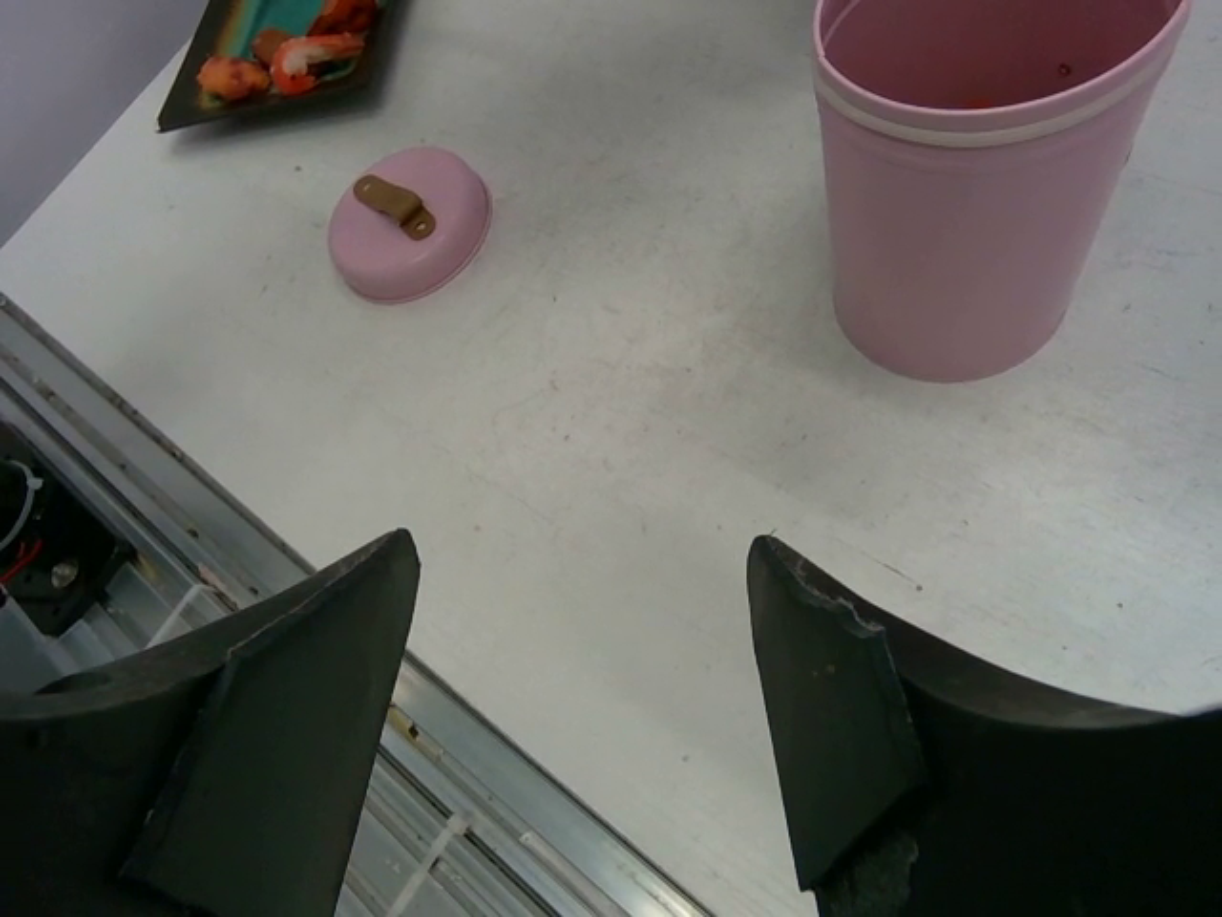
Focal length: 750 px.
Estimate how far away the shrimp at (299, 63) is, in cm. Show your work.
Actual span ≈ 6.1 cm
Opposite edges: (273, 83), (339, 35)
Span in pixels = √((339 − 273)² + (83 − 35)²) = 82 px
Depth = focal length × actual span ÷ span in pixels = 750 × 6.1 ÷ 82 = 55.8 cm
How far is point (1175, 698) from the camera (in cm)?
27.1
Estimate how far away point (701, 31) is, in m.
0.477
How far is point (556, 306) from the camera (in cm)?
42.8
